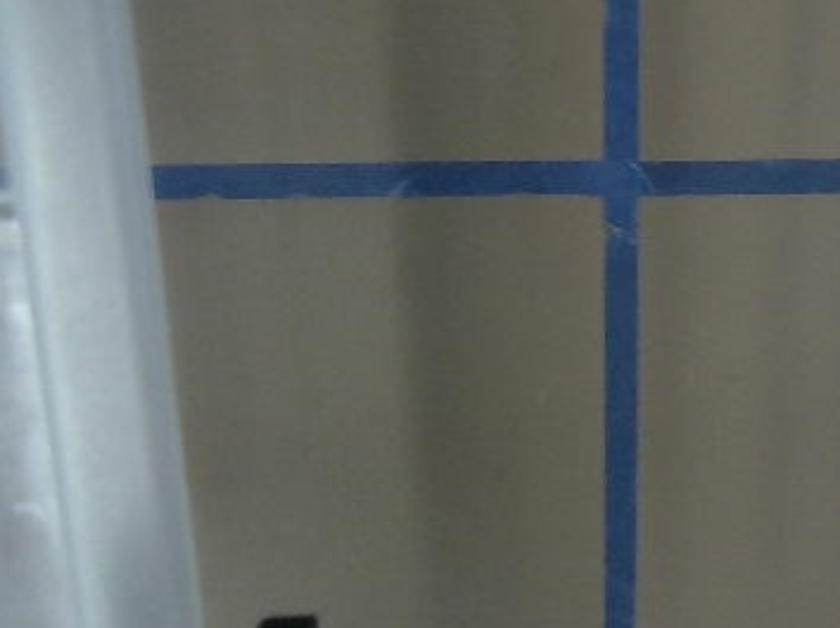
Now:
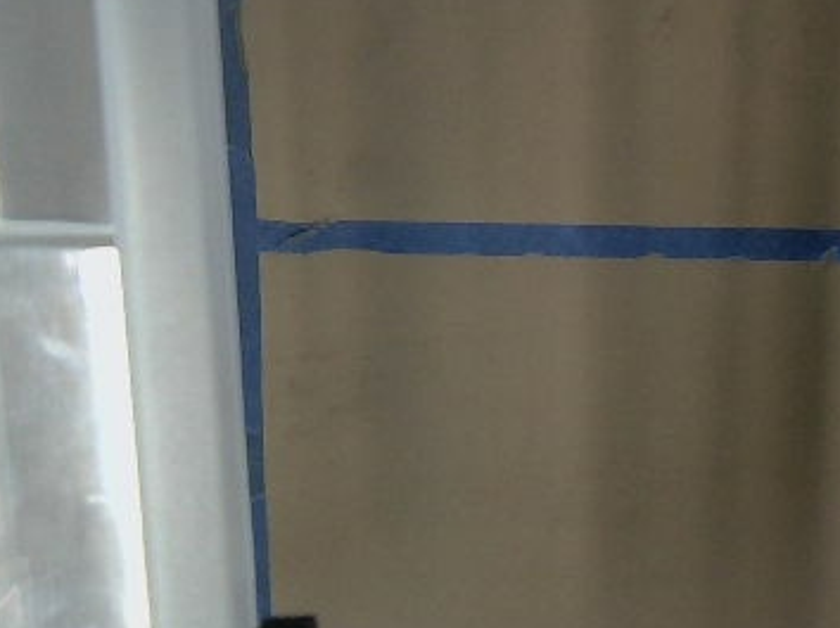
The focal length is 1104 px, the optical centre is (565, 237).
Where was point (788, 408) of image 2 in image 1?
[378, 354]
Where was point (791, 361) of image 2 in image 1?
[374, 304]
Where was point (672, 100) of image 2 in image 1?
[211, 29]
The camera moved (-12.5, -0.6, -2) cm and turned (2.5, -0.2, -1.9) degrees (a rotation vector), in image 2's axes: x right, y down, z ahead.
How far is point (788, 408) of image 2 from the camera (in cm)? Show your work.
In image 1: (378, 354)
Lens distortion: small
Corrected for the turn = (378, 354) rotated by (-2.5, 0.2, 1.9) degrees = (376, 397)
Shift in x = 376 - 788 = -412 px
Pixels from centre = 376 - 565 = -189 px
Depth = (focal length * move right - pixels from centre * move ahead) / shift = (1104 * (-12.5) - (-189) * (-2)) / (-412) = (-13800 - 378) / (-412) = -14178 / (-412) = 34.4 cm
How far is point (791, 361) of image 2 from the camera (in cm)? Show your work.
In image 1: (374, 304)
Lens distortion: small
Corrected for the turn = (374, 304) rotated by (-2.5, 0.2, 1.9) degrees = (374, 346)
Shift in x = 374 - 791 = -417 px
Pixels from centre = 374 - 565 = -191 px
Depth = (focal length * move right - pixels from centre * move ahead) / shift = (1104 * (-12.5) - (-191) * (-2)) / (-417) = (-13800 - 382) / (-417) = -14182 / (-417) = 34.0 cm
